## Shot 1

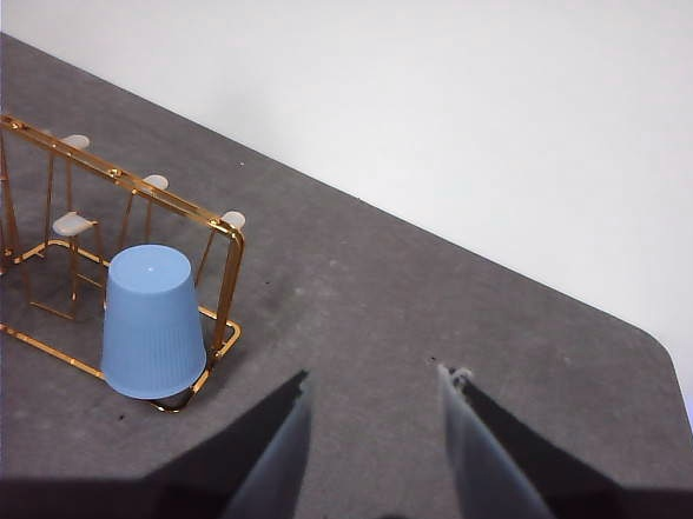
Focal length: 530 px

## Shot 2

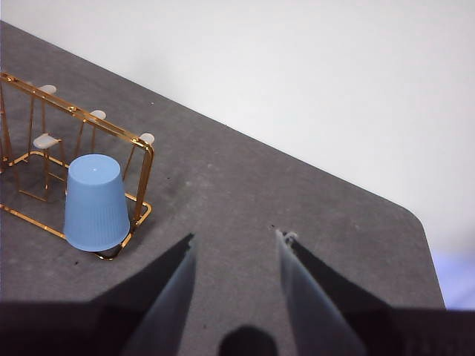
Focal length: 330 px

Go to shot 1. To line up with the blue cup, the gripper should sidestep left.
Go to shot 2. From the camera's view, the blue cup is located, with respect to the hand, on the left.
